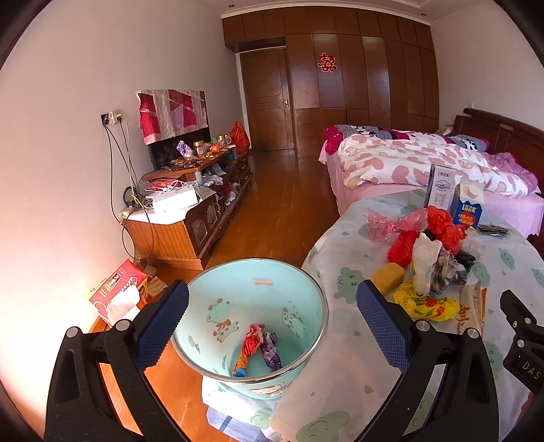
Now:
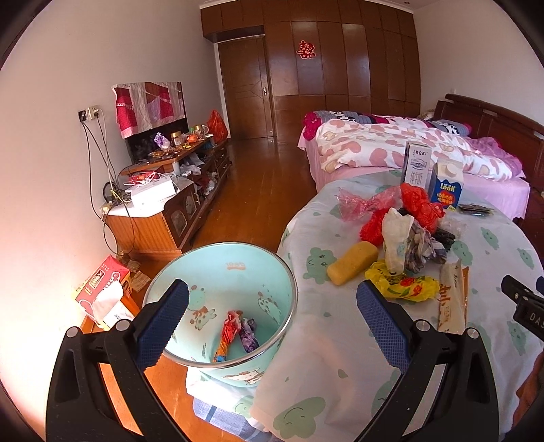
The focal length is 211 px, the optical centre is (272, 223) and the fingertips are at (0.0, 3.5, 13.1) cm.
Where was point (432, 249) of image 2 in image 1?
[455, 271]
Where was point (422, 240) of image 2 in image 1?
[446, 262]
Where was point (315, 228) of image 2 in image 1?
[344, 248]
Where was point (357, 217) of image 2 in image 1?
[385, 238]
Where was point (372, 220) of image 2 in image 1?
[399, 241]
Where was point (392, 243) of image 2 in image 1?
[421, 267]
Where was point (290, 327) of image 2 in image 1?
[320, 344]
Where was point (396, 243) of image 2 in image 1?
[425, 267]
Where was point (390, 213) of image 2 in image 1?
[421, 238]
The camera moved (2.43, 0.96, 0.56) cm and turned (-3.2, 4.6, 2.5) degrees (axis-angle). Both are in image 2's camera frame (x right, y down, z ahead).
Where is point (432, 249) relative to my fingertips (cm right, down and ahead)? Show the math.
Same point in image 1: (455, 271)
Lens distortion: too large to triangulate
Depth by eye ≈ 23.1 cm
Right of the camera ≈ 22.7 cm
Down from the camera ≈ 3.7 cm
From the fingertips = (right, down, depth) − fingertips = (22.7, 3.7, 23.1) − (0.0, 3.5, 13.1) = (22.7, 0.2, 10.0) cm
Would the fingertips close on that exact spot? no
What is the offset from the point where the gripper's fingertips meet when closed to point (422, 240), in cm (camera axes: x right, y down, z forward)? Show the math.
Same point in image 1: (446, 262)
Lens distortion: too large to triangulate
Depth by eye ≈ 22.3 cm
Right of the camera ≈ 19.6 cm
Down from the camera ≈ 2.2 cm
From the fingertips = (right, down, depth) − fingertips = (19.6, 2.2, 22.3) − (0.0, 3.5, 13.1) = (19.6, -1.3, 9.2) cm
Would the fingertips close on that exact spot? no
